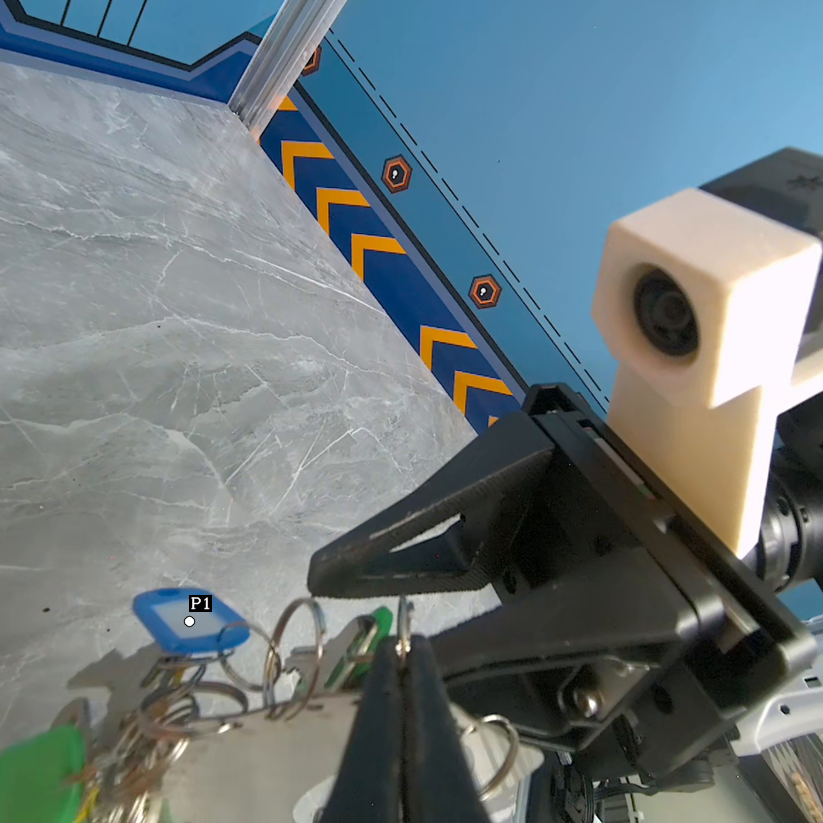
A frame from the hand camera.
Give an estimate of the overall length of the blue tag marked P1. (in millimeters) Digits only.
30

